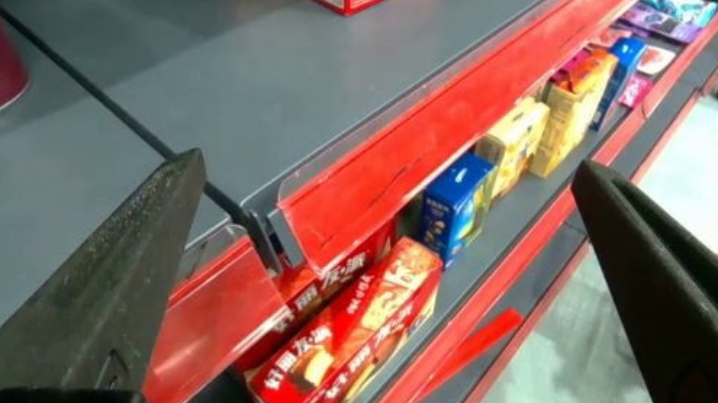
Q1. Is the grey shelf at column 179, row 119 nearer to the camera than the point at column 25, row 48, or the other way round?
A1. The grey shelf at column 179, row 119 is nearer the lens.

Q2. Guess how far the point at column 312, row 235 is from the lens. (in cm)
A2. Somewhere near 20.2cm.

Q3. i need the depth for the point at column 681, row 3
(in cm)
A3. I'd estimate 110.5cm.

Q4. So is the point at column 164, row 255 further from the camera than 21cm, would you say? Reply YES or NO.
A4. NO.

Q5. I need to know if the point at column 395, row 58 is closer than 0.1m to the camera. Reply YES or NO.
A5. NO.

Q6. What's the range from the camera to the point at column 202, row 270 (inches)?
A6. That's 7.0in.

